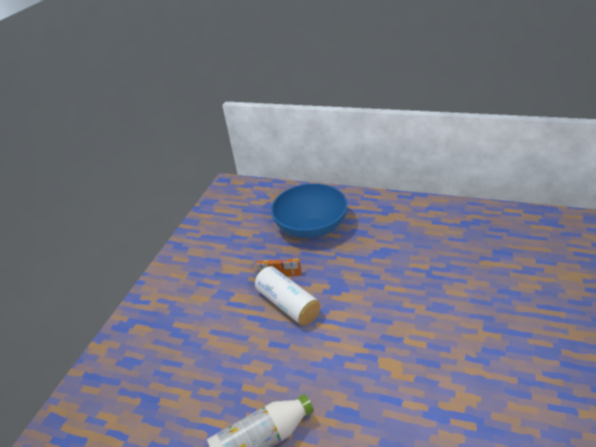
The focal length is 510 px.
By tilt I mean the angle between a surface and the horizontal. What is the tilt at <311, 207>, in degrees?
37
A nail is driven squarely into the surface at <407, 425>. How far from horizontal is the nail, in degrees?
90
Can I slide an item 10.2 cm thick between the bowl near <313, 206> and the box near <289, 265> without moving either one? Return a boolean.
False
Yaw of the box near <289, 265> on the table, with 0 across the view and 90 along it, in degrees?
2
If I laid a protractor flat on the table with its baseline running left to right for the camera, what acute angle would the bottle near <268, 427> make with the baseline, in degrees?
30
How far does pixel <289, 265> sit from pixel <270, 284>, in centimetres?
7.5
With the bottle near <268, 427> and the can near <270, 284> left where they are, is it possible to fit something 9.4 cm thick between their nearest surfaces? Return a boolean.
True
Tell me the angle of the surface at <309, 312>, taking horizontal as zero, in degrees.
89
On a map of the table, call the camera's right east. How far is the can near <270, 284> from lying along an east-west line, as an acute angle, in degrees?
48
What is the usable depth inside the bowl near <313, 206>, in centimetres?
5.9
